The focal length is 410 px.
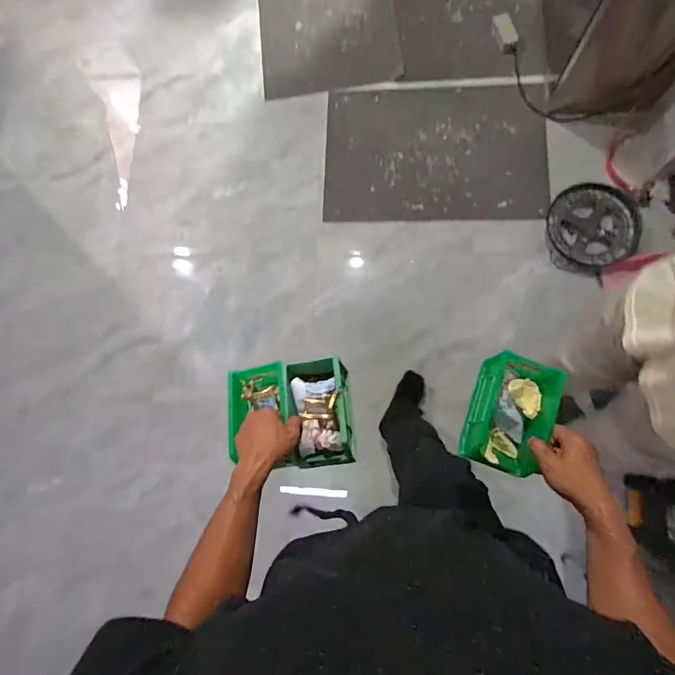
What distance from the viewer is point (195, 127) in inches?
67.53

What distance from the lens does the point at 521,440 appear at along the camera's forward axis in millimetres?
647

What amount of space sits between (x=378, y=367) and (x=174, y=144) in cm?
125.9

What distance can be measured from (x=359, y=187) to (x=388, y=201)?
0.129 m

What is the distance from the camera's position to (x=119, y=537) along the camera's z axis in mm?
1411

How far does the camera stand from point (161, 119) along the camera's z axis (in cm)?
171.2

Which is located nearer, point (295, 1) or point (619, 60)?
point (619, 60)

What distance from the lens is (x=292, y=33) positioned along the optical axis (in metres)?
1.762

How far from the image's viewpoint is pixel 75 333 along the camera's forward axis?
1549 mm

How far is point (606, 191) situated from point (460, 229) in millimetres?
529

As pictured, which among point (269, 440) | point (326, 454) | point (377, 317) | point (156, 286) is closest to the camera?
point (269, 440)

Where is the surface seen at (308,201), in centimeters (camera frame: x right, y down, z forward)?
(-11.6, -54.2, 163.8)

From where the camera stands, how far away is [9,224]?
167.7 centimetres

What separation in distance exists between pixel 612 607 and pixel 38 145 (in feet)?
7.664

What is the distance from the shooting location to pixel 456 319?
4.677ft

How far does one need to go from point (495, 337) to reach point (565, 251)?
1.367 feet

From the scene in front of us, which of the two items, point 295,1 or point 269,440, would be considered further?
point 295,1

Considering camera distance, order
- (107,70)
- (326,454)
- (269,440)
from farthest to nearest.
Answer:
(107,70)
(326,454)
(269,440)

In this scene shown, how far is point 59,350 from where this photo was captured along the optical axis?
5.011ft

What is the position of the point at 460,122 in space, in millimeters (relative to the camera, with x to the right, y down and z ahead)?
(483, -843, 1615)

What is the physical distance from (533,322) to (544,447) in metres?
0.971

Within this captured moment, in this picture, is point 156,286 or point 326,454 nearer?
point 326,454

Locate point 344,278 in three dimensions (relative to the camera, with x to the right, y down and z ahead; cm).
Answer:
(2.4, -21.8, 153.0)
